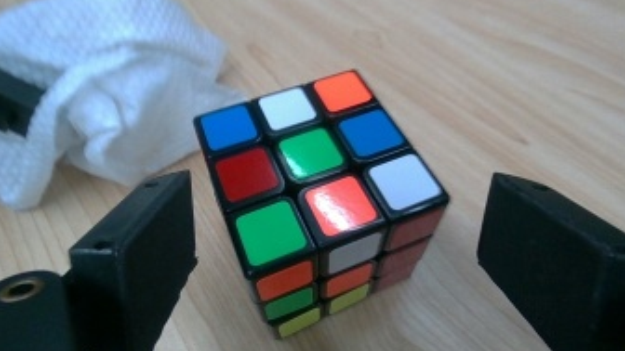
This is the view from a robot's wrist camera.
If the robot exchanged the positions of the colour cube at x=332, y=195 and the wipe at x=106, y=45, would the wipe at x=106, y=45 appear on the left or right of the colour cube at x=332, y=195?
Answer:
right
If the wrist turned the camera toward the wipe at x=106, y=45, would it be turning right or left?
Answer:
left
